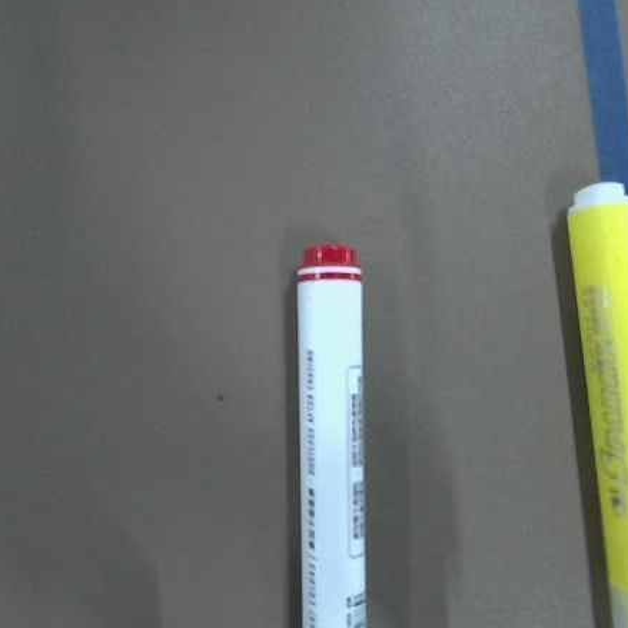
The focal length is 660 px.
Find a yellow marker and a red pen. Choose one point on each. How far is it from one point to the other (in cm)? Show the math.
Yellow marker: pixel (625, 429), depth ≈ 15.3 cm
Red pen: pixel (331, 461), depth ≈ 15.2 cm
Offset in the image plane ≈ 6.8 cm
Depth offset = 15.3 - 15.2 = 0.1 cm
Distance = √(offset in the image plane² + depth offset²) = √(6.8² + 0.1²) = 6.8 cm
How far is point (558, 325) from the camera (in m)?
0.17
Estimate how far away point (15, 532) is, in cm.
16.8
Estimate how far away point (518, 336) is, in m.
0.17
